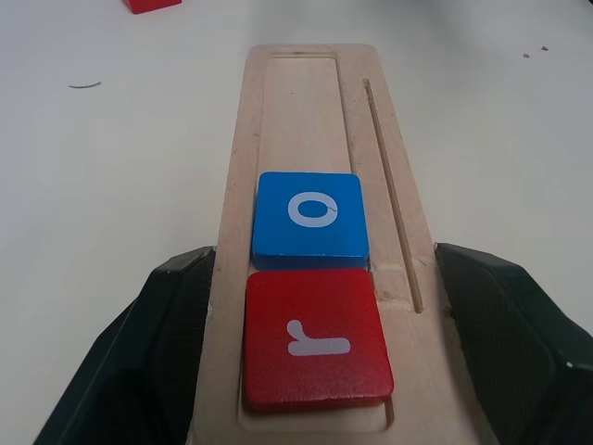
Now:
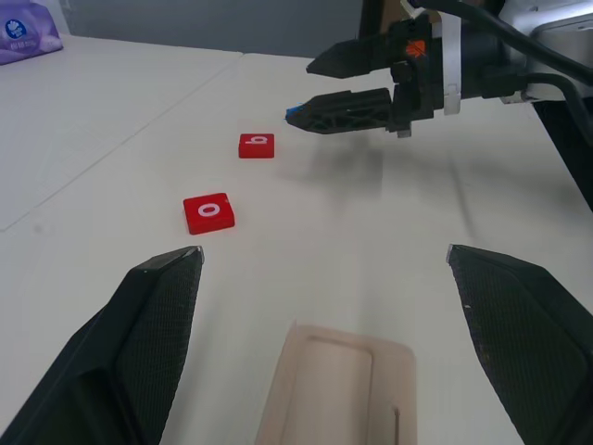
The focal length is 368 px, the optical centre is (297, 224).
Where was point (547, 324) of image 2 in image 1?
on the gripper
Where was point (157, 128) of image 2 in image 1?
out of view
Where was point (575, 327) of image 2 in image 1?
on the gripper
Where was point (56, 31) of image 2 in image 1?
out of view
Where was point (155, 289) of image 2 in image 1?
on the gripper
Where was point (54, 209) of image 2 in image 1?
out of view
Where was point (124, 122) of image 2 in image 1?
out of view
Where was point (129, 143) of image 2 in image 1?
out of view
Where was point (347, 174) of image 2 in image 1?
out of view
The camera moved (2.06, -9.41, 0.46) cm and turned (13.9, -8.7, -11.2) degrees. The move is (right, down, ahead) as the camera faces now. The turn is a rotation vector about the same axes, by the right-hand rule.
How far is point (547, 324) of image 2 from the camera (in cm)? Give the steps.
Same point in image 1: it moves with the camera, so can't triangulate
Estimated depth ≈ 6.5 cm
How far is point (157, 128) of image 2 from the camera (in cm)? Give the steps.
Same point in image 1: out of view, so can't triangulate
Estimated depth ≈ 35.9 cm
